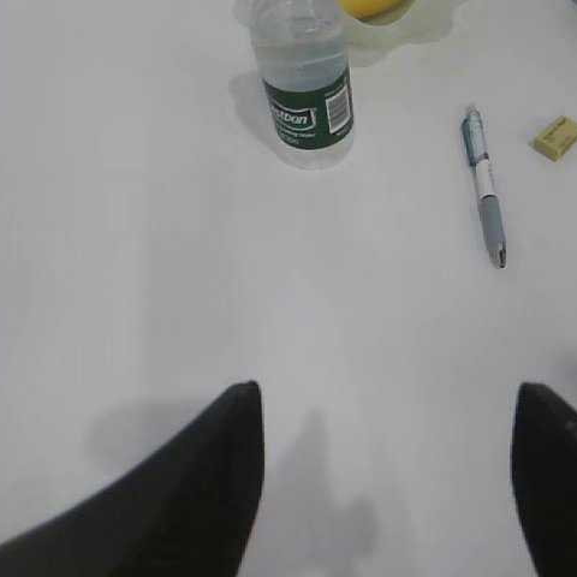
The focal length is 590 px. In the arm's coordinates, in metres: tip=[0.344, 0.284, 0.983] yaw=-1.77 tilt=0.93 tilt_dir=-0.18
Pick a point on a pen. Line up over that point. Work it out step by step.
Pen: at (473, 129)
Going straight down, the gripper lands at: (386, 552)
Error right in the picture ≈ 0.064 m
Error up in the picture ≈ 0.282 m
Picture right, in the arm's axes = (cos(yaw), sin(yaw)) = (cos(-1.77), sin(-1.77)) = (-0.198, -0.980)
Picture up, in the arm's axes = (-sin(yaw), cos(yaw)) = (0.980, -0.198)
Move = error right × picture right + error up × picture up = 0.064 × (-0.198, -0.980) + 0.282 × (0.980, -0.198) = (0.264, -0.119) m
Target = tip + move = (0.344, 0.284) + (0.264, -0.119) = (0.608, 0.165) m
Length of the move = √(0.264² + (-0.119)²) = 0.290 m
Lined up before the move (within 0.02 m)? 0.290 ≥ 0.02, so no
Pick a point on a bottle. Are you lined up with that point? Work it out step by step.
Bottle: at (298, 35)
Going straight down, the gripper lands at: (386, 552)
Error right in the picture ≈ -0.051 m
Error up in the picture ≈ 0.262 m
Picture right, in the arm's axes = (cos(yaw), sin(yaw)) = (cos(-1.77), sin(-1.77)) = (-0.198, -0.980)
Picture up, in the arm's axes = (-sin(yaw), cos(yaw)) = (0.980, -0.198)
Move = error right × picture right + error up × picture up = -0.051 × (-0.198, -0.980) + 0.262 × (0.980, -0.198) = (0.267, -0.002) m
Target = tip + move = (0.344, 0.284) + (0.267, -0.002) = (0.611, 0.282) m
Length of the move = √(0.267² + (-0.002)²) = 0.267 m
Lined up (within 0.02 m)? 0.267 ≥ 0.02, so no
